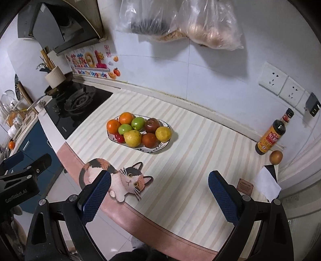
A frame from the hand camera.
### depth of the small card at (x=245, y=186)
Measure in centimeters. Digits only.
34.6

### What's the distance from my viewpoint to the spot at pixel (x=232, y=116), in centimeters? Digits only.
47.0

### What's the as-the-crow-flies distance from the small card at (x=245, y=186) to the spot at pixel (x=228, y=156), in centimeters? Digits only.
14.1

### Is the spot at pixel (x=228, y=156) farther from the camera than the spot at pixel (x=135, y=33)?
Yep

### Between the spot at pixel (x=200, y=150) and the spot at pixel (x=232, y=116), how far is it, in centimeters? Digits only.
21.0

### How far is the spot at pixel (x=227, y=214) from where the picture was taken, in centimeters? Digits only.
6.9

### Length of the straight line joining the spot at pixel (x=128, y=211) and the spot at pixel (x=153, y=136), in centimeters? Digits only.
26.9

